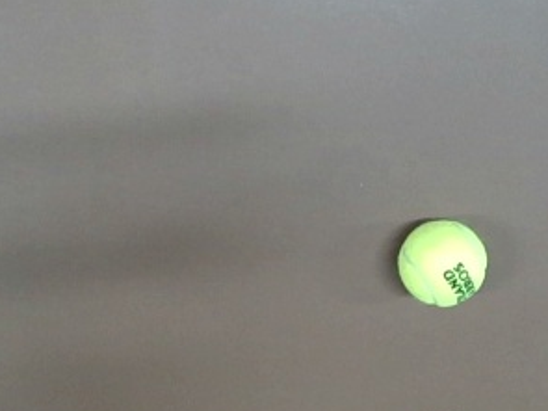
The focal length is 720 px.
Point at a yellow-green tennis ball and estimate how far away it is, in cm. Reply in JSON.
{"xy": [444, 255], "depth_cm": 55.1}
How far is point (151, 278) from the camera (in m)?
0.62
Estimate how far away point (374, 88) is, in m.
0.58
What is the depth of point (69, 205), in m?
0.61
